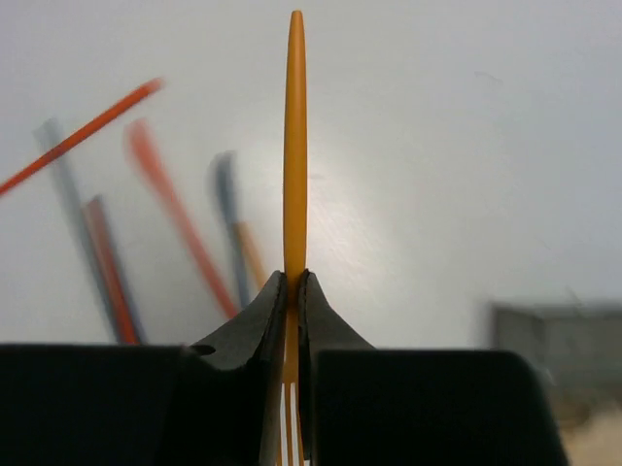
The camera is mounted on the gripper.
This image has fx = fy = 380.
Question: what is distance of the surface at (236, 183) to the camera
Round it.
Answer: approximately 0.31 m

Question: What's the straight distance from the surface at (141, 242) over to the surface at (597, 388)? Round it.
Answer: approximately 0.41 m

Question: Could you check if the surface at (205, 266) is closer to the camera than 0.1 m?
Answer: no

Question: What is the direct line distance between the surface at (205, 266) and the surface at (134, 213)? Round it.
Answer: approximately 0.07 m

Question: Need depth of the surface at (141, 242) from the camera. Round it.
Answer: approximately 0.30 m

Question: What's the distance to the surface at (194, 126) from the camera position? Round it.
Answer: approximately 0.30 m

Question: Based on this photo, what's the distance between the surface at (540, 229) and the surface at (194, 126)? Round it.
Answer: approximately 0.31 m

